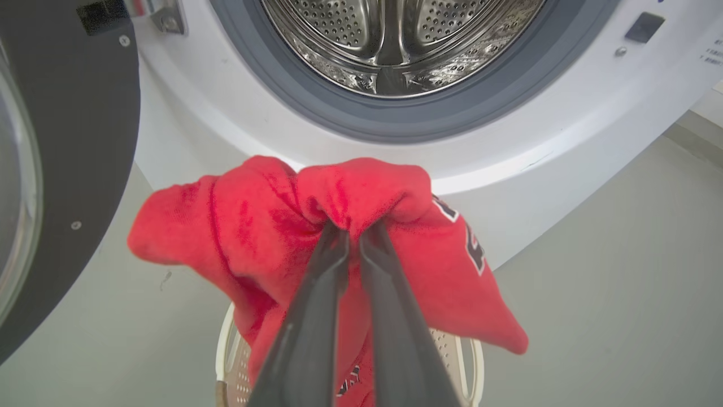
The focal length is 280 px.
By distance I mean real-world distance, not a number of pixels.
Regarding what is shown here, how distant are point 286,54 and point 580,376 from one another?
708mm

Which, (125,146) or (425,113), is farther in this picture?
(425,113)

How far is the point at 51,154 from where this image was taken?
18.4cm

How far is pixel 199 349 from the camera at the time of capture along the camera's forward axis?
0.42 m

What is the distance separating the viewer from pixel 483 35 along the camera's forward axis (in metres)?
0.56

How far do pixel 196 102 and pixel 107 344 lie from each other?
40.5 centimetres

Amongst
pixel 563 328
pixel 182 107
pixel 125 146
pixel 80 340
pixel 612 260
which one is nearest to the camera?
pixel 125 146

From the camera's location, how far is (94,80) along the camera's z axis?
19.3cm

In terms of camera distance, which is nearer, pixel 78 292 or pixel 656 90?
pixel 656 90

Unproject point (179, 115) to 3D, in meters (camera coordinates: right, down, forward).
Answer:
(-0.198, -0.087, 0.299)

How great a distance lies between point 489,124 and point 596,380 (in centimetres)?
53.5

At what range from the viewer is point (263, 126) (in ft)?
1.08

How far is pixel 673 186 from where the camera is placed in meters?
0.89

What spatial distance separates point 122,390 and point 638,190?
1.34 m

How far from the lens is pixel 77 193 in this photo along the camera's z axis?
213 mm

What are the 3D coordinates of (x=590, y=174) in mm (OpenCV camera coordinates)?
(280, -25, 332)

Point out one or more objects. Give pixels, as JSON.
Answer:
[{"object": "red jersey", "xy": [254, 225]}]

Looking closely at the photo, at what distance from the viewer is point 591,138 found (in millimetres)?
289
